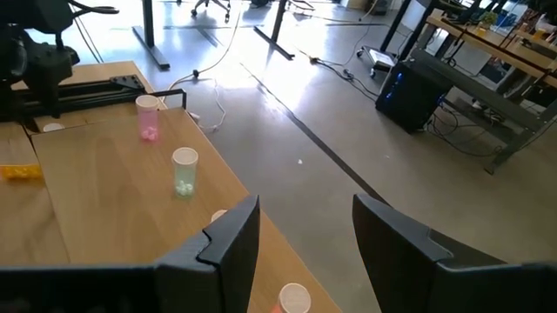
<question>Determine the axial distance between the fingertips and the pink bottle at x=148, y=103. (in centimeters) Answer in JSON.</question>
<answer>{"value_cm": 26.2}</answer>
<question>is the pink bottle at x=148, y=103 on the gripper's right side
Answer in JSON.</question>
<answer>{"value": false}</answer>
